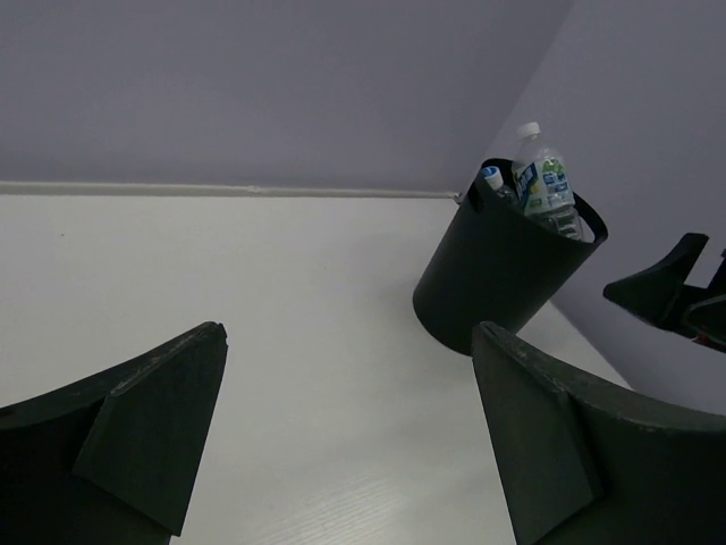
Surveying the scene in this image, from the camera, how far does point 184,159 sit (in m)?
0.732

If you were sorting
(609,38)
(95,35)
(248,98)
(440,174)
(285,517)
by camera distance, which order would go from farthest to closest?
(440,174)
(609,38)
(248,98)
(95,35)
(285,517)

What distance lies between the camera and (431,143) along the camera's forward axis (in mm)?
968

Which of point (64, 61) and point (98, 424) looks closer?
point (98, 424)

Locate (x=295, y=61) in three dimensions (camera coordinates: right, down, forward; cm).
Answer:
(-11.2, -34.3, 69.8)

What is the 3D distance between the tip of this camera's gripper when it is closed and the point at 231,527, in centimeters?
35.5

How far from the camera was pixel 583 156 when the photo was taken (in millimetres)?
879

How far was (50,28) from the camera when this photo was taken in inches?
20.92

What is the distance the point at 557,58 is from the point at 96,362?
975 mm

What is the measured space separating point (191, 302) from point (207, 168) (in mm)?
293

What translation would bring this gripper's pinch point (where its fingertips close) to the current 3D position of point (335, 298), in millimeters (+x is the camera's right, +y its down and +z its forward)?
(-42, 13, 533)

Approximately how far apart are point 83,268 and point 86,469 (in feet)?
1.875

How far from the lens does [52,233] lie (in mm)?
578

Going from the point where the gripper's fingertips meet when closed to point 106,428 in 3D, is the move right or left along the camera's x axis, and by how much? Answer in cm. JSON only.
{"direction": "left", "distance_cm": 4.3}

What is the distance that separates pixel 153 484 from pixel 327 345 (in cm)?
51.0

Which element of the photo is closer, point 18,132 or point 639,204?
point 18,132

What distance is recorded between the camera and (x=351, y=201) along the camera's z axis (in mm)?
912

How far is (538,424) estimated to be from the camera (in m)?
0.094

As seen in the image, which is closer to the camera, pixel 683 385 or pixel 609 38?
pixel 683 385

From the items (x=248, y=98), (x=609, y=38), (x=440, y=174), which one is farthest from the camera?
(x=440, y=174)

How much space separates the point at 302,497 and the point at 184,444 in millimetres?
378

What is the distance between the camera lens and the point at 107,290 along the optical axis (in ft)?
1.789

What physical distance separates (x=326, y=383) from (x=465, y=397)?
0.207m

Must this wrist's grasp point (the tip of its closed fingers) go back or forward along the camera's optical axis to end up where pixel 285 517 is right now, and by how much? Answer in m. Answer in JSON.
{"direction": "forward", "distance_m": 0.280}

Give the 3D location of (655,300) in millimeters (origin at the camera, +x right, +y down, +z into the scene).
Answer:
(279, 21, 424)

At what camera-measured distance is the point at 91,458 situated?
7.8cm

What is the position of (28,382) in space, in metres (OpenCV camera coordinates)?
(-0.334, 0.102, 0.434)
